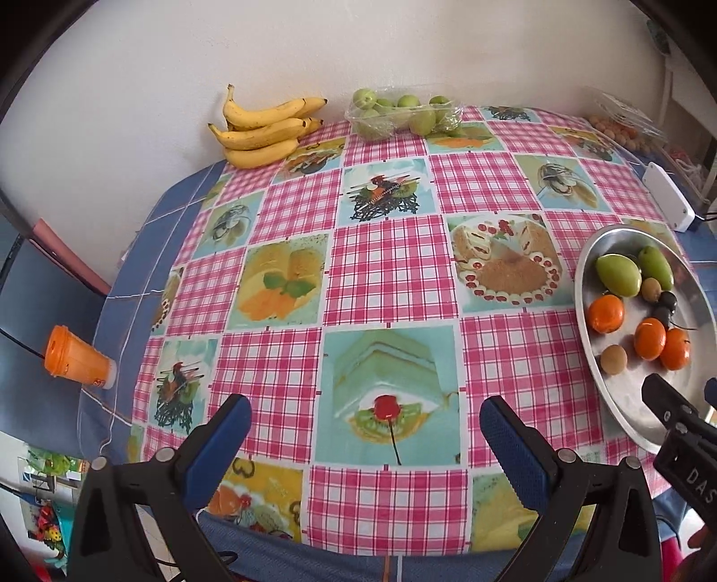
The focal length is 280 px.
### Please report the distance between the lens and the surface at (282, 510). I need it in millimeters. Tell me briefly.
I'd say 179mm.

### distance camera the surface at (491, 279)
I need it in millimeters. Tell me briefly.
Close to 230mm.

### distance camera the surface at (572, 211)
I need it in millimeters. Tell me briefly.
Maybe 235mm.

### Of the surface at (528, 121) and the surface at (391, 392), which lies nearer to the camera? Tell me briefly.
The surface at (391, 392), it seems.

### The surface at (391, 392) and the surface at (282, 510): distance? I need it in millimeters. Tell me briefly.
Somewhere around 139mm.

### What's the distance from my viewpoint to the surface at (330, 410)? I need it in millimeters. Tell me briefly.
Roughly 213mm.

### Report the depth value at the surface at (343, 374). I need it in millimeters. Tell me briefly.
Close to 225mm.

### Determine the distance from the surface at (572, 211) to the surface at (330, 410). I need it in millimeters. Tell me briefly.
The distance is about 335mm.

